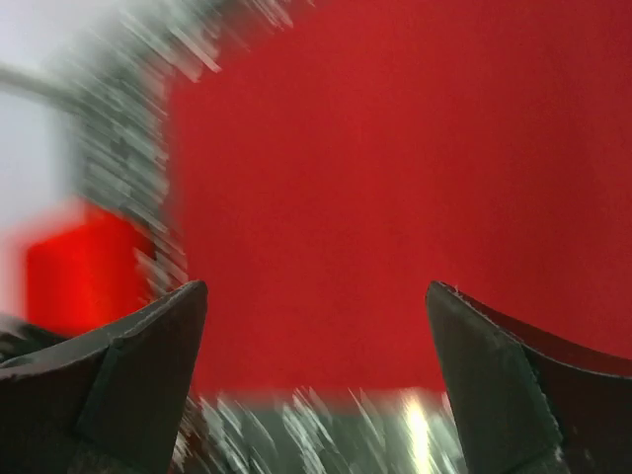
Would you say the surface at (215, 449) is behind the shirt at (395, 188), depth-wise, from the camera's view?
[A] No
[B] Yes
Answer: B
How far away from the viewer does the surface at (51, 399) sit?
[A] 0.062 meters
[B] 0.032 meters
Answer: A
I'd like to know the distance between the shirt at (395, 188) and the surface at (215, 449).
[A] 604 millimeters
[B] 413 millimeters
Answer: B
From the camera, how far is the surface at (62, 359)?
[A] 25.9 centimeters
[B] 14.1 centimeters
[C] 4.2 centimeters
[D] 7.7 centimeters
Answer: D
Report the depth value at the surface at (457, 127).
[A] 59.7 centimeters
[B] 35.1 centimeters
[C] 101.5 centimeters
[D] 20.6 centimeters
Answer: B
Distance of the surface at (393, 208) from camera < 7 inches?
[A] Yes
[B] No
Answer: B
